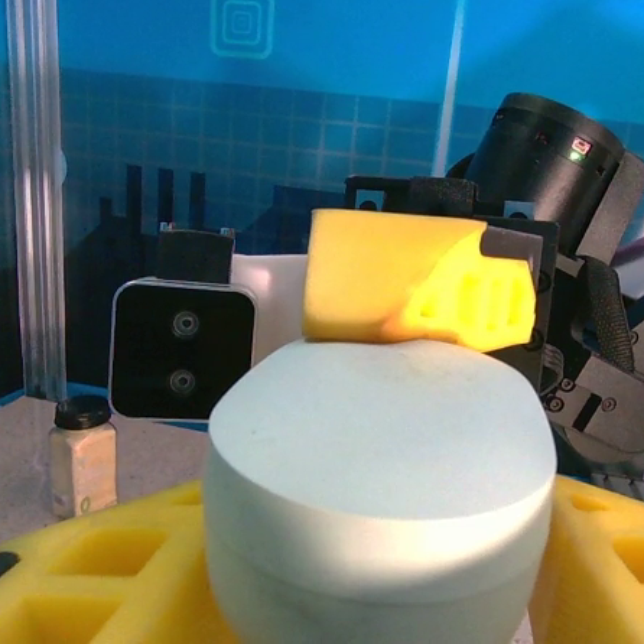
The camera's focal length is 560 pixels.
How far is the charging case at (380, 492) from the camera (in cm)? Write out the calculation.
Physical size: about 3.8 cm
Edges: (204, 492), (550, 492)
Size in pixels = 550 - 204 = 346 px
Depth = focal length * physical size / size in pixels = 560 * 3.8 / 346 = 6.2 cm
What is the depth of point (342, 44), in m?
0.622
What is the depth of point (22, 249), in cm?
70.8
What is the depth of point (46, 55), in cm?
66.8
